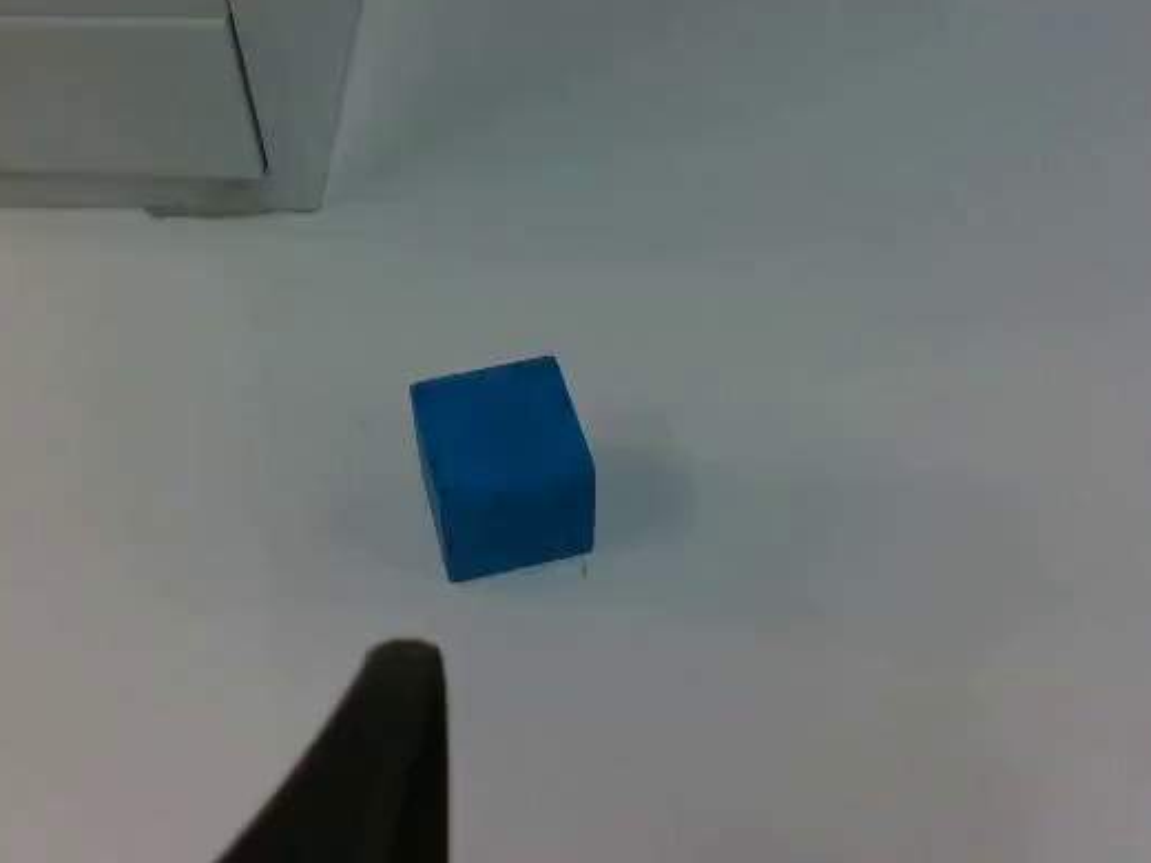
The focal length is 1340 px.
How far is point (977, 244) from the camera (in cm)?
52.3
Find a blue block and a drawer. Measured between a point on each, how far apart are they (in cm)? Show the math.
Blue block: pixel (510, 470), depth: about 40.7 cm
Drawer: pixel (111, 98), depth: about 50.8 cm
Gap in the image plane: about 19.9 cm
Depth gap = 50.8 - 40.7 = 10.1 cm
Total distance = sqrt(gap in the image plane^2 + depth gap^2) = sqrt(19.9^2 + 10.1^2) = 22.3 cm
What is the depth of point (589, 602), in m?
0.432
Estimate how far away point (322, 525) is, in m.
0.455
